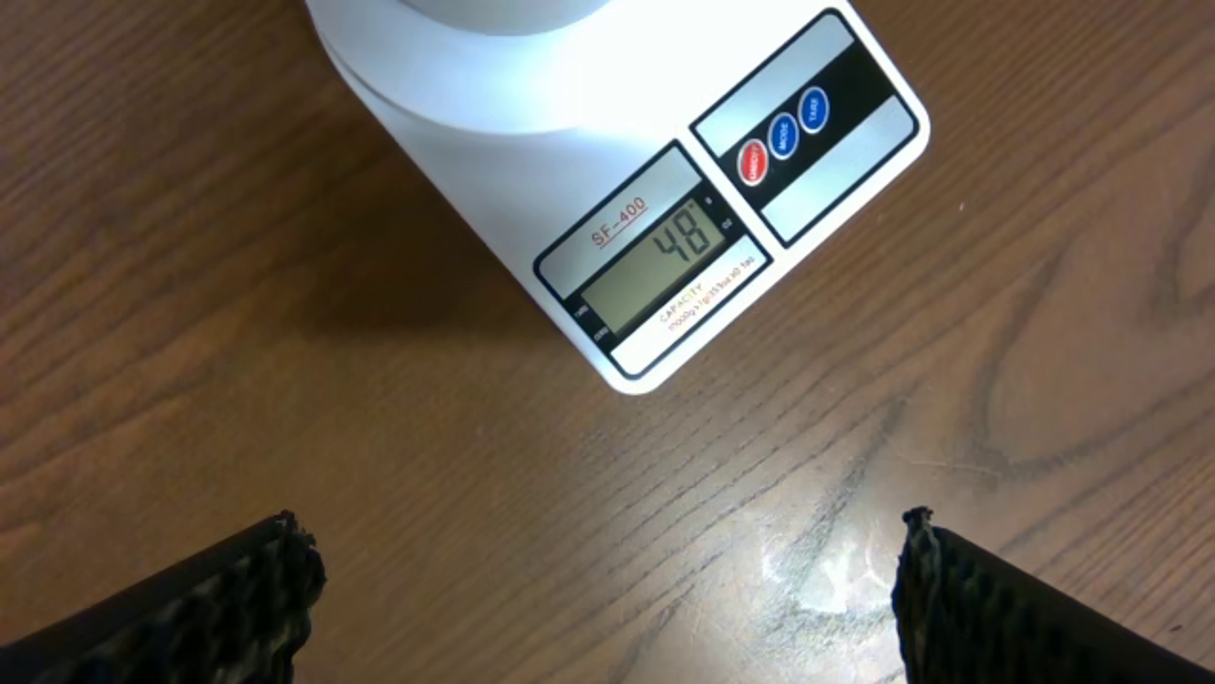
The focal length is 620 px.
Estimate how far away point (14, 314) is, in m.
0.229
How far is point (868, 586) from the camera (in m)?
0.238
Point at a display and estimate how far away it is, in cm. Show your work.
Location: (686, 238)
Opposite edges: (597, 313), (709, 218)
Size in pixels = √((709 − 597)² + (313 − 218)²) = 147 px
True size ≈ 5.1 cm
Depth = focal length × true size / size in pixels = 620 × 5.1 / 147 = 21.5 cm
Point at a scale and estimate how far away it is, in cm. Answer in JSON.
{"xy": [655, 139], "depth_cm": 21.3}
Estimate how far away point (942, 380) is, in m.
0.238
